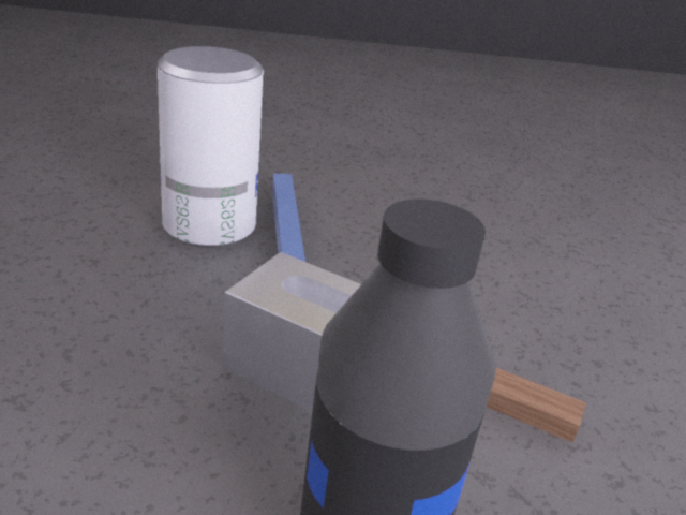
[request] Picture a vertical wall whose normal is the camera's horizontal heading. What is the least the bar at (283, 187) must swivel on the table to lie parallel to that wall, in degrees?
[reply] 82°
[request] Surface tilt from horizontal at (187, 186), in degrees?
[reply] 90°
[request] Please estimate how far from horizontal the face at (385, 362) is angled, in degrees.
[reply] 63°
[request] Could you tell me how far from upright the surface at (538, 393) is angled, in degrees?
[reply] 90°
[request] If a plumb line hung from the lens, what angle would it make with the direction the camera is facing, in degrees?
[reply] 59°
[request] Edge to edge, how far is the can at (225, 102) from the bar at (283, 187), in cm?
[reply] 1.5 cm
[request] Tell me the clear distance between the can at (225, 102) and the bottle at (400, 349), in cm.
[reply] 21.8 cm
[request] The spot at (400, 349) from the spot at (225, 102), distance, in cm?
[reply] 26.3 cm
